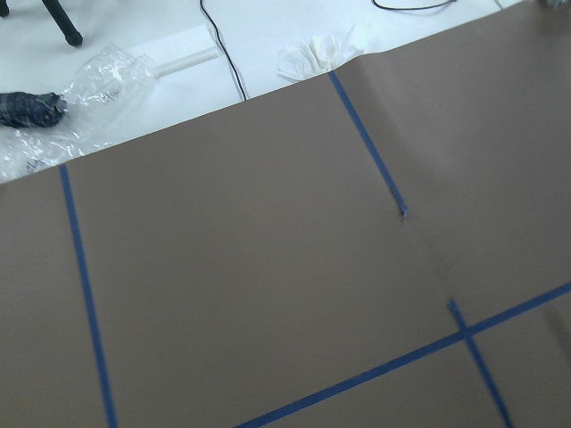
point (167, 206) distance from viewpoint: 54.2 cm
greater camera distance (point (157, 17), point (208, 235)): point (157, 17)
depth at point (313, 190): 54.8 cm
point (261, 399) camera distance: 45.8 cm
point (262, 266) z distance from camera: 51.3 cm
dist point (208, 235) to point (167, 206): 6.9 cm
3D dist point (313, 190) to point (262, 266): 12.1 cm
